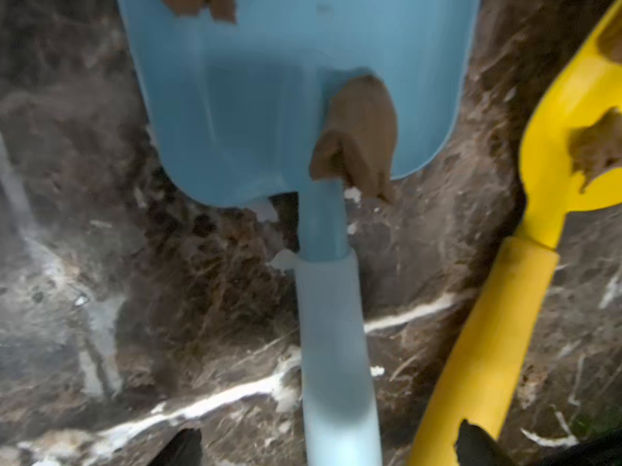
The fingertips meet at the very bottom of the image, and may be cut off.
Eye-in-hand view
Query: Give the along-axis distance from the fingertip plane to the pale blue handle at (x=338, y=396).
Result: 0.008 m
